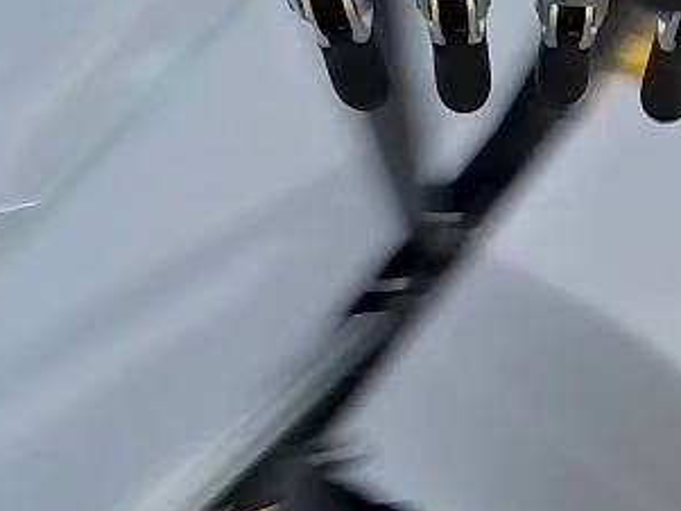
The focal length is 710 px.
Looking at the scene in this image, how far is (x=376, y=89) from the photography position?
0.603ft

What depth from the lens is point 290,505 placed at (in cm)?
15.4

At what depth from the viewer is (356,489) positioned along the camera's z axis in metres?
0.164

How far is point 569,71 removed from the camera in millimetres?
149
